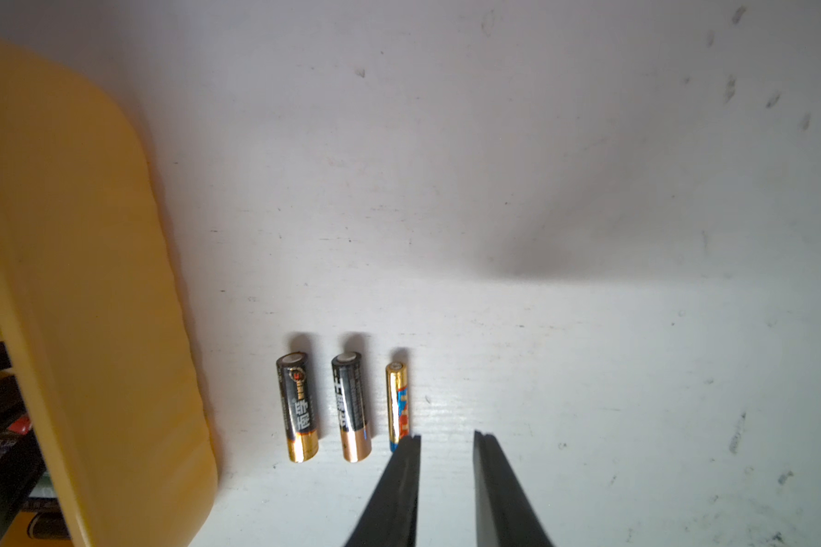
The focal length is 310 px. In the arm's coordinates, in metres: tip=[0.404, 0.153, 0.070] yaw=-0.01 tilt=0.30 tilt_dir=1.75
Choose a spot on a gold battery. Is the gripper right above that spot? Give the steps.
Gold battery: pixel (398, 379)
Where the gripper would land: (449, 367)
Offset right in the picture: about -0.024 m
Offset up in the picture: about -0.003 m
Picture right, in the arm's axes = (cos(yaw), sin(yaw)) = (cos(-0.01), sin(-0.01)) = (1.000, -0.010)
Picture up, in the arm's axes = (-sin(yaw), cos(yaw)) = (0.010, 1.000)
Move = offset right * picture right + offset up * picture up = -0.024 * (1.000, -0.010) + (-0.003) * (0.010, 1.000) = (-0.024, -0.003) m
Goal = tip + move = (0.404, 0.153) + (-0.024, -0.003) = (0.380, 0.150) m
Length of the move = sqrt((-0.024)^2 + (-0.003)^2) = 0.024 m
Lined up (within 0.02 m)? 0.024 >= 0.02, so no
